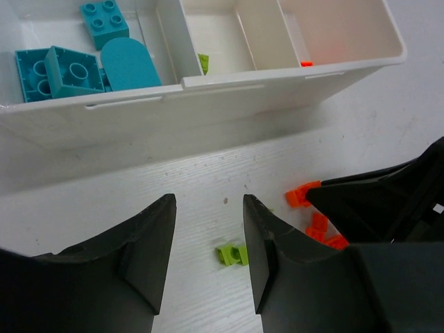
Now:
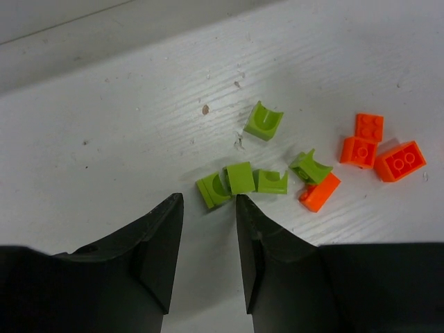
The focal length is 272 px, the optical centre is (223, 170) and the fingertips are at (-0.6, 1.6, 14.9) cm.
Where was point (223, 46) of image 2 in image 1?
[239, 161]
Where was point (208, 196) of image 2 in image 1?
[227, 259]
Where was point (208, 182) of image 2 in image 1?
[226, 249]
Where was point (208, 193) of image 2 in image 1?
[227, 256]
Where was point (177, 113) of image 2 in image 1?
[207, 200]
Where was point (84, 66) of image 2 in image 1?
[153, 162]
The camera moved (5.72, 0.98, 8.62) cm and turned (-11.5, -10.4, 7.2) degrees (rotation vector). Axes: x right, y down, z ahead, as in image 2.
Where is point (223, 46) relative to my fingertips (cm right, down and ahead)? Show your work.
Same point in image 1: (239, 161)
Lens distortion: small
Corrected for the turn = (239, 161) rotated by (11.5, 10.4, -7.2) degrees = (286, 99)
Parallax in x = 286 - 223 = 63 px
Pixels from centre = 286 - 223 = 63 px
Depth = (focal length * move right - pixels from centre * move ahead) / parallax = (272 * 5.72 - 63 * 8.62) / 63 = (1555.84 - 543.06) / 63 = 1012.78 / 63 = 16.1 cm
Right of the camera = (x - centre x) * depth / focal length = (223 - 223) * 16.1 / 272 = 0.0 cm
Down from the camera = (y - centre y) * depth / focal length = (46 - 170) * 16.1 / 272 = -7.3 cm
Offset = (right, down, depth) - fingertips = (0.0, -7.3, 16.1) - (-0.6, 1.6, 14.9) = (0.6, -8.9, 1.2) cm
Between the fingers? no
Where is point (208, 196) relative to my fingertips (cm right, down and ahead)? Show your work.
Same point in image 1: (227, 259)
Lens distortion: small
Corrected for the turn = (227, 259) rotated by (11.5, 10.4, -7.2) degrees = (283, 199)
Parallax in x = 283 - 208 = 75 px
Pixels from centre = 283 - 223 = 60 px
Depth = (focal length * move right - pixels from centre * move ahead) / parallax = (272 * 5.72 - 60 * 8.62) / 75 = (1555.84 - 517.2) / 75 = 1038.64 / 75 = 13.8 cm
Right of the camera = (x - centre x) * depth / focal length = (208 - 223) * 13.8 / 272 = -0.8 cm
Down from the camera = (y - centre y) * depth / focal length = (196 - 170) * 13.8 / 272 = 1.3 cm
Offset = (right, down, depth) - fingertips = (-0.8, 1.3, 13.8) - (-0.6, 1.6, 14.9) = (-0.2, -0.3, -1.1) cm
Between the fingers? yes
